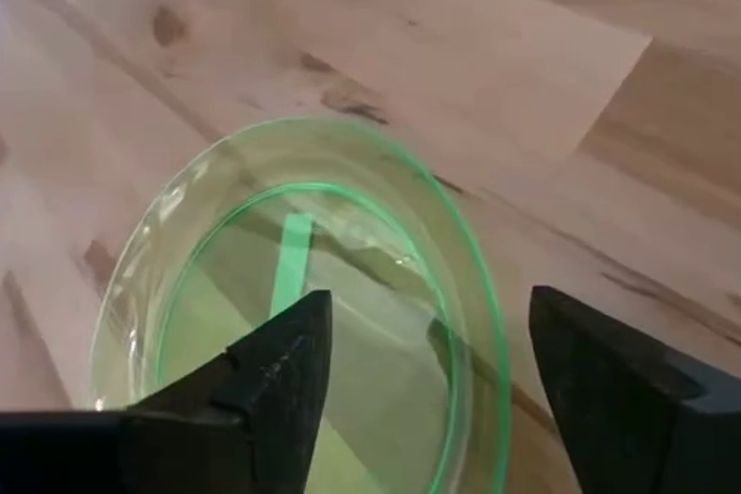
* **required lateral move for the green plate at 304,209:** Left
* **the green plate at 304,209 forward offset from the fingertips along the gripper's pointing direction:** 5.9 centimetres
